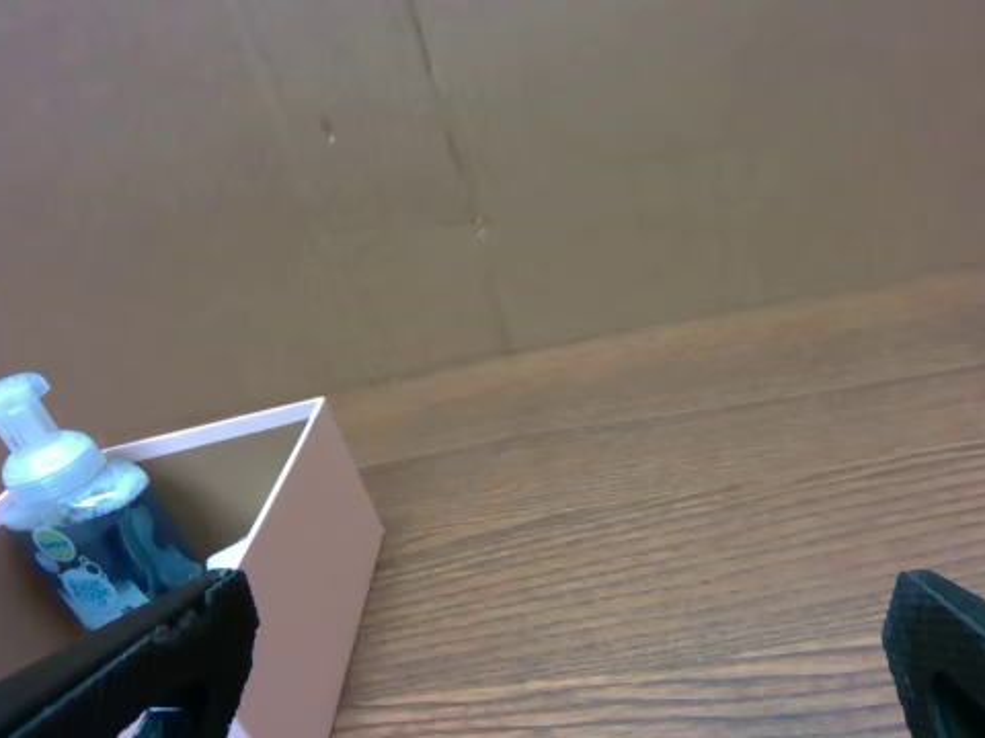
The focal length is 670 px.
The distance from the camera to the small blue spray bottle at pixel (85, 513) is 35.1 cm.
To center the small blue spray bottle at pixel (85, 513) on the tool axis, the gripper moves 25.4 cm left and 14.6 cm down.
